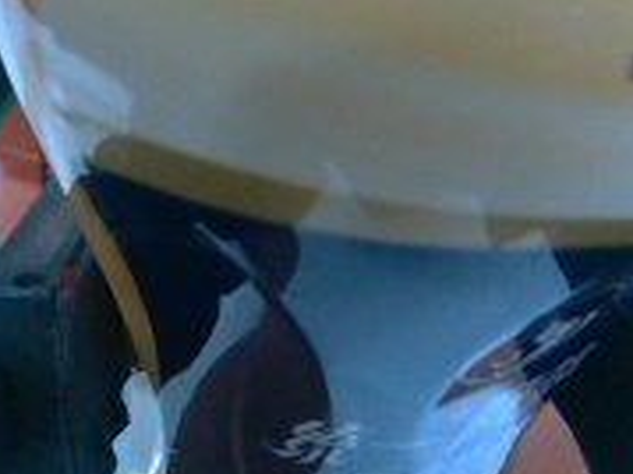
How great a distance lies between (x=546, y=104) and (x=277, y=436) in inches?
1.63

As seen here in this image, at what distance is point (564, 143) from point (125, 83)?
3.1cm

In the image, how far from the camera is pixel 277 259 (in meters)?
0.062

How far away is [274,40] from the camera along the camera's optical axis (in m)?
0.049

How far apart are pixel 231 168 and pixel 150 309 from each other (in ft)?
0.067

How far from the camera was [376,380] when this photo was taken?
0.070 metres

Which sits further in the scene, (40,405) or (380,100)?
(40,405)

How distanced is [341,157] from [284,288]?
1.4 cm

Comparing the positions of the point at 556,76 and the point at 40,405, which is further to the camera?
the point at 40,405

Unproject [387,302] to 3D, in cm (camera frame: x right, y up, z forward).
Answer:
(0.6, -0.5, 6.4)

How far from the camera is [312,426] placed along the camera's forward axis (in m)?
0.074

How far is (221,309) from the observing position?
0.067 m

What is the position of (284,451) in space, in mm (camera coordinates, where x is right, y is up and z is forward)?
(-3, -21, 76)

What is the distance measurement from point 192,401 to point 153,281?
15mm

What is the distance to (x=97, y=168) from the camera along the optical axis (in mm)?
60

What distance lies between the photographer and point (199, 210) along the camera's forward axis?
0.060 metres

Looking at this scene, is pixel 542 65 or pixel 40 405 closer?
pixel 542 65

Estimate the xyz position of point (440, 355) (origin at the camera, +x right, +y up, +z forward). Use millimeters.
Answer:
(10, -10, 68)

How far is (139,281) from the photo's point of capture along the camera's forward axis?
0.068 m

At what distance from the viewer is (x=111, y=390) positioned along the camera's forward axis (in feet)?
0.280

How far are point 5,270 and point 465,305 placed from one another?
0.045m
